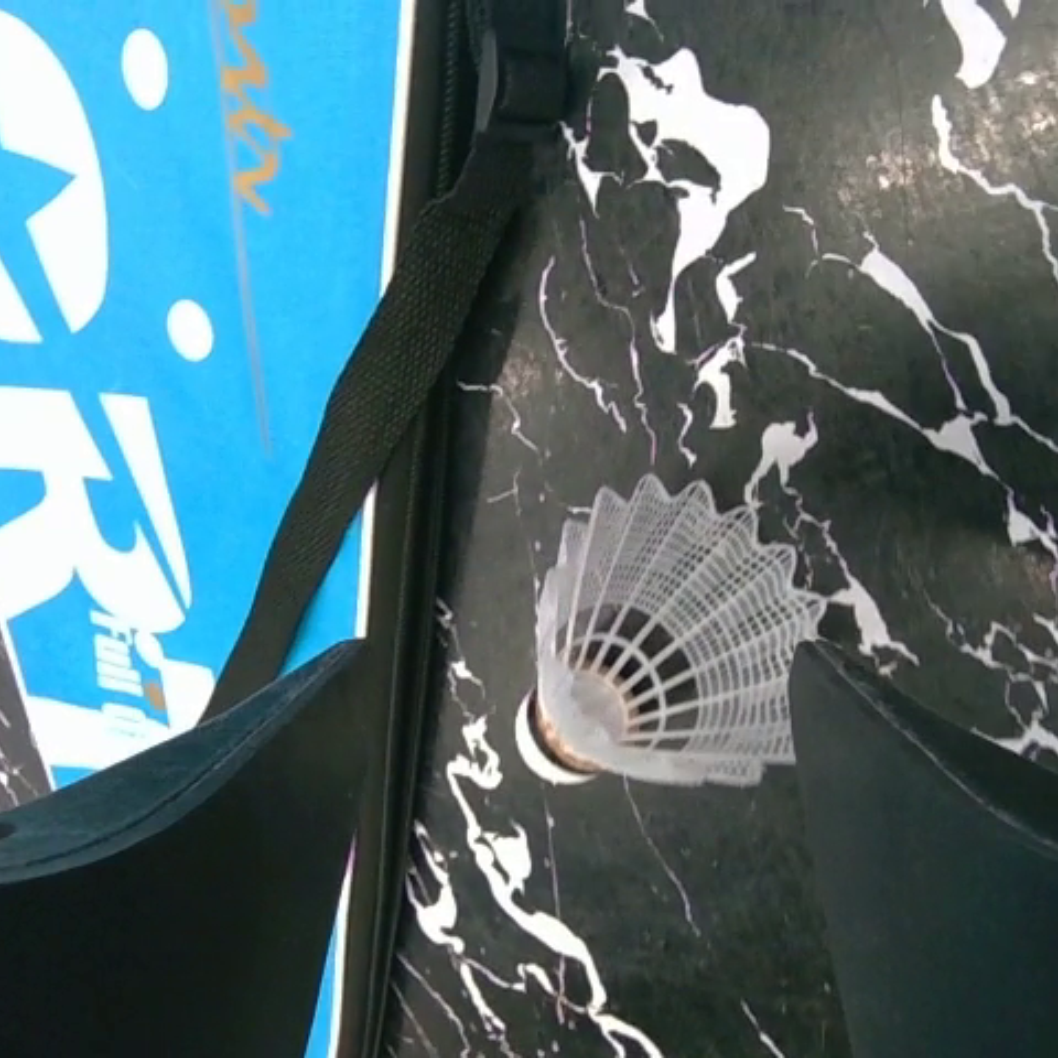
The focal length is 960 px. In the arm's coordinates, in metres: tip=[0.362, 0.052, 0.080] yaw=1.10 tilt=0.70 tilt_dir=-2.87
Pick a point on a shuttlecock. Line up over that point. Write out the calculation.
Shuttlecock: pixel (675, 640)
Where the gripper would land: (744, 531)
Error right in the image ≈ -0.015 m
Error up in the image ≈ -0.029 m
Image right, in the arm's axes = (cos(yaw), sin(yaw)) = (cos(1.10), sin(1.10)) = (0.454, 0.891)
Image up, in the arm's axes = (-sin(yaw), cos(yaw)) = (-0.891, 0.454)
Move = error right × image right + error up × image up = -0.015 × (0.454, 0.891) + (-0.029) × (-0.891, 0.454) = (0.019, -0.027) m
New position = tip + move = (0.362, 0.052) + (0.019, -0.027) = (0.381, 0.025) m
Distance to move = √(0.019² + (-0.027)²) = 0.033 m
Already lined up (within 0.02 m)? 0.033 ≥ 0.02, so no
